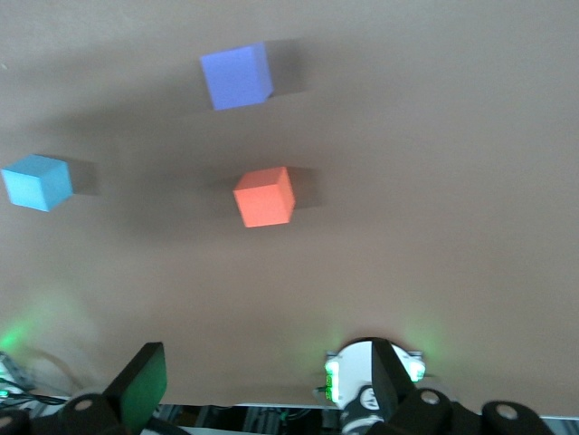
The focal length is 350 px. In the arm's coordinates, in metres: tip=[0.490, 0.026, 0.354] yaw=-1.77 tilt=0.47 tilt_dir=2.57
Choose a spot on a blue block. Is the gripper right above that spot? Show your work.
Blue block: pixel (238, 77)
Going straight down, the gripper lands at: (329, 123)
Offset right in the image: about -0.099 m
Offset up in the image: about 0.067 m
Image right, in the arm's axes = (cos(yaw), sin(yaw)) = (cos(-1.77), sin(-1.77)) = (-0.198, -0.980)
Image up, in the arm's axes = (-sin(yaw), cos(yaw)) = (0.980, -0.198)
Move = offset right * image right + offset up * image up = -0.099 * (-0.198, -0.980) + 0.067 * (0.980, -0.198) = (0.085, 0.084) m
Goal = tip + move = (0.490, 0.026) + (0.085, 0.084) = (0.575, 0.110) m
Length of the move = sqrt(0.085^2 + 0.084^2) = 0.120 m
Lined up (within 0.02 m)? 0.120 >= 0.02, so no
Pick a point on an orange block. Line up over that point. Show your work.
Orange block: pixel (264, 194)
Going straight down, the gripper lands at: (329, 123)
Offset right in the image: about -0.078 m
Offset up in the image: about -0.081 m
Image right, in the arm's axes = (cos(yaw), sin(yaw)) = (cos(-1.77), sin(-1.77)) = (-0.198, -0.980)
Image up, in the arm's axes = (-sin(yaw), cos(yaw)) = (0.980, -0.198)
Move = offset right * image right + offset up * image up = -0.078 * (-0.198, -0.980) + (-0.081) * (0.980, -0.198) = (-0.064, 0.092) m
Goal = tip + move = (0.490, 0.026) + (-0.064, 0.092) = (0.426, 0.118) m
Length of the move = sqrt((-0.064)^2 + 0.092^2) = 0.112 m
Already lined up (within 0.02 m)? 0.112 >= 0.02, so no
